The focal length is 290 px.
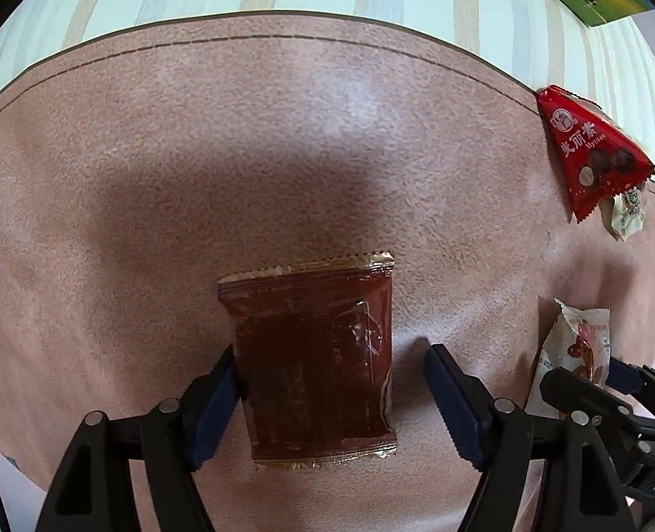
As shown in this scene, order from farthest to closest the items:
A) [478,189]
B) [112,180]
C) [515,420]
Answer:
[478,189] → [112,180] → [515,420]

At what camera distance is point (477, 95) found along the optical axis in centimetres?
10.2

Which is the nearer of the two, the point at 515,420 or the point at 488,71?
the point at 515,420

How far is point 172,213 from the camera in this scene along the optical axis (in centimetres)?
9.4

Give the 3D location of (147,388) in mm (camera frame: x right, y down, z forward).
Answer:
(-81, 54, 102)

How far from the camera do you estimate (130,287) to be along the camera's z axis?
0.311ft

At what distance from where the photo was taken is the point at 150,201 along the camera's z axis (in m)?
0.091

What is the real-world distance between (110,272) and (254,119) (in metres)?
0.083

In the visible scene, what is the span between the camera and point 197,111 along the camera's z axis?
0.088 metres

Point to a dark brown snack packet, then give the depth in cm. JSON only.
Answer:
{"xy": [308, 325], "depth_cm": 9.2}

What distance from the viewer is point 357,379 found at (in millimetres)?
93

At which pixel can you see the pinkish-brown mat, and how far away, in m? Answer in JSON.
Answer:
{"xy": [169, 161], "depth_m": 0.090}

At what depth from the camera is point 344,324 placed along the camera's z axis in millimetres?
92

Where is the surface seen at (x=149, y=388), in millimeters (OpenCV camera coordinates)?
(-80, 54, 102)

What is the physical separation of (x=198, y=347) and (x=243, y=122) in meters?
0.087

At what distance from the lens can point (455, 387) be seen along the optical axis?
8.4 centimetres

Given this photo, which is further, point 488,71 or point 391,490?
point 391,490

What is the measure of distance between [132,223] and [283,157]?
0.209 ft

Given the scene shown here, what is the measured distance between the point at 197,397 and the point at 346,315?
2.16 inches
